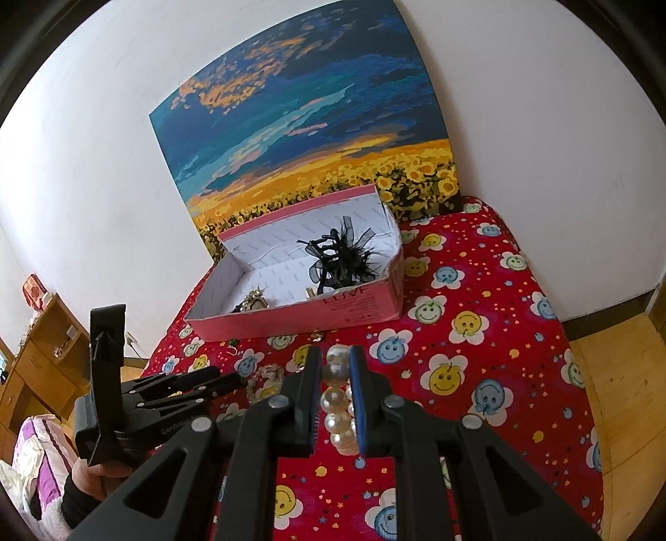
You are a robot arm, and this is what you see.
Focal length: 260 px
As far as I can tell, the spot at pixel (275,107) is 0.319 m from the camera.
Looking through the camera, the spot at pixel (123,274) is about 0.696 m away.
Relative to the camera, the spot at pixel (211,104) sits at a depth of 0.322 m.
The z-distance from the camera to the spot at pixel (165,195) is 0.482 m.
